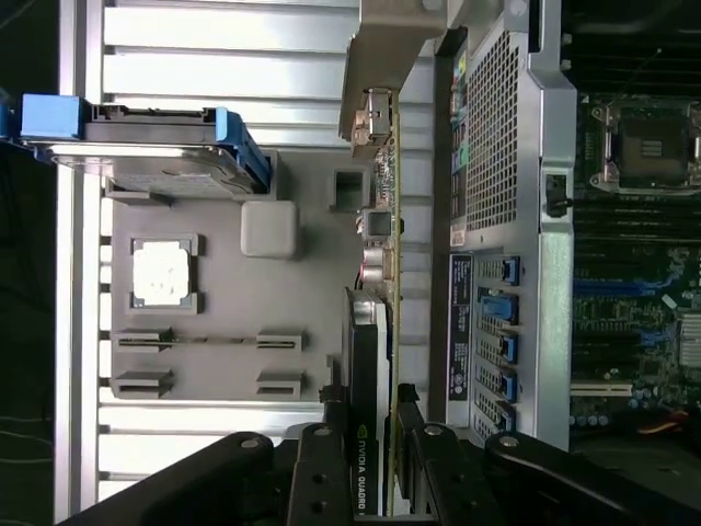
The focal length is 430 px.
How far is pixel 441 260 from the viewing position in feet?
1.149

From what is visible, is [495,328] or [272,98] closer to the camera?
[495,328]

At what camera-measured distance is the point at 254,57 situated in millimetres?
361

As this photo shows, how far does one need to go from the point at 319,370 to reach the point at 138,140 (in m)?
0.227

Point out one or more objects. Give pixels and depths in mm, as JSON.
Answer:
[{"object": "open computer case", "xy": [493, 132], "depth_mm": 259}, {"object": "gpu", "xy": [367, 341], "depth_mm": 135}, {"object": "grey holder", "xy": [220, 363], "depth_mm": 360}]

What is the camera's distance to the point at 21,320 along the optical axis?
1.153 meters

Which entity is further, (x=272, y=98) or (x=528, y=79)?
(x=272, y=98)

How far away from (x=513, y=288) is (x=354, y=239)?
0.161 meters

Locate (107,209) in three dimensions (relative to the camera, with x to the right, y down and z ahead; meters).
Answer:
(-0.204, -0.049, 0.361)

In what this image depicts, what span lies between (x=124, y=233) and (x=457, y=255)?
0.275 metres

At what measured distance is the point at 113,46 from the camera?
0.362m

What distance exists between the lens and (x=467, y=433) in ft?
1.139

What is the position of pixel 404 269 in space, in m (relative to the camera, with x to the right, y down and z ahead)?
(0.047, 0.001, 0.370)

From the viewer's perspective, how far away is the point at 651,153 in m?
0.352

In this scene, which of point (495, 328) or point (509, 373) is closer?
point (509, 373)

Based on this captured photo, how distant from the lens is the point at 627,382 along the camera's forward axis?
0.346m

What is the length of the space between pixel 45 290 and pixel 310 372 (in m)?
1.116

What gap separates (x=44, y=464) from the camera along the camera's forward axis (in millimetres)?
1170
